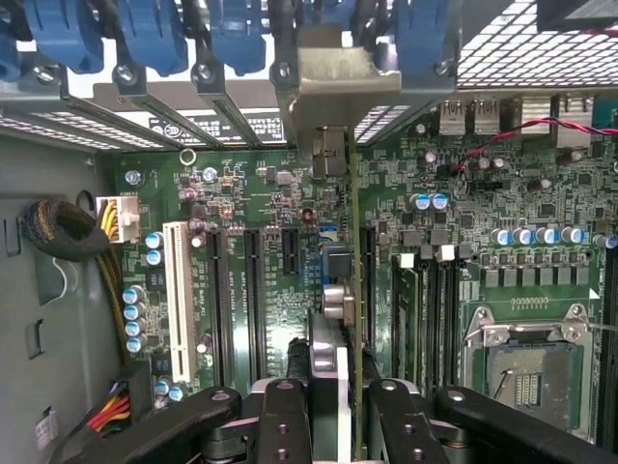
> Less than 90mm from the camera: is that where point (462,211) is? Reply YES or NO.
NO.
> Point (520,101) — depth?
Point (520,101) sits about 180mm away.
> Checking: how far is point (429,338) from my camera right now?
Roughly 215mm from the viewpoint.
> What distance separates point (258,45) from the camera?
Around 88mm.
> How far off is point (275,137) from whoever took this picture?
Around 184mm.
> how far away is point (176,346) from the camera in this shot
The camera is 202mm from point (176,346).
> how about point (407,314), is it farther than 300mm from the camera
Reply YES or NO.
NO.
> Estimate the true distance between point (462,211) and point (429,338).
About 74mm, straight-line.
